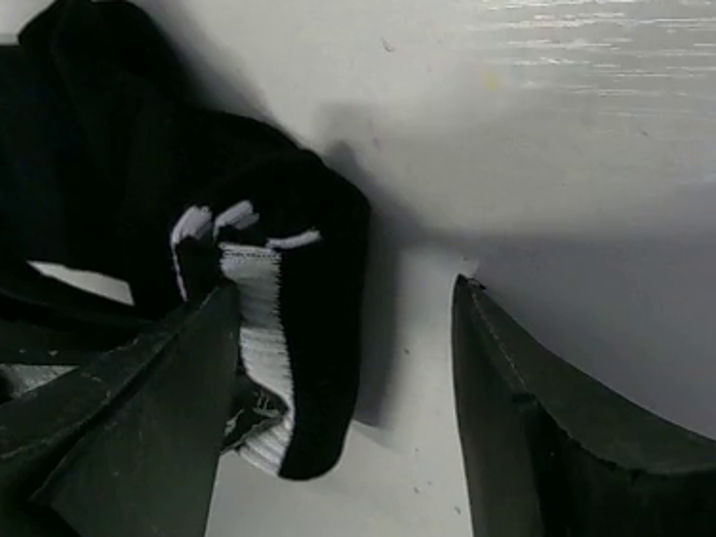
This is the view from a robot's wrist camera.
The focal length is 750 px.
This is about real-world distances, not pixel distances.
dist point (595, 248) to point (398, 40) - 0.051 meters.
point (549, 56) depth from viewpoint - 0.115 meters.
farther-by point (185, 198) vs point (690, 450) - 0.101 meters.
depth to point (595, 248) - 0.124 meters.
